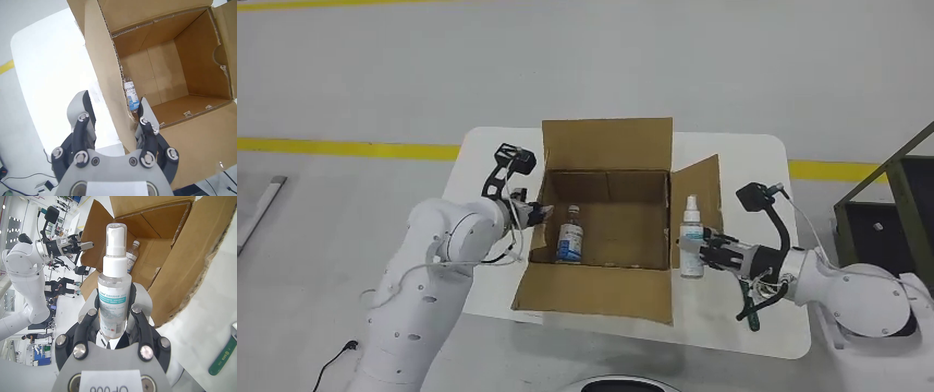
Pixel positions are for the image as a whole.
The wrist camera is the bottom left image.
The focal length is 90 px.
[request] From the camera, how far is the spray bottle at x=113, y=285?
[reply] about 9.3 cm
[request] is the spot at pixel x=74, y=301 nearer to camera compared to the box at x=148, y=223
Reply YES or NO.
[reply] NO
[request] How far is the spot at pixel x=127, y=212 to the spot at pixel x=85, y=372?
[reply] about 39.9 cm
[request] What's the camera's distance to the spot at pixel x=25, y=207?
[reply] about 402.6 cm
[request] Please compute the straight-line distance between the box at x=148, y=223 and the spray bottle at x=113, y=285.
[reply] about 31.8 cm
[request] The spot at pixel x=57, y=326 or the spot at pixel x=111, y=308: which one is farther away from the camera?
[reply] the spot at pixel x=57, y=326
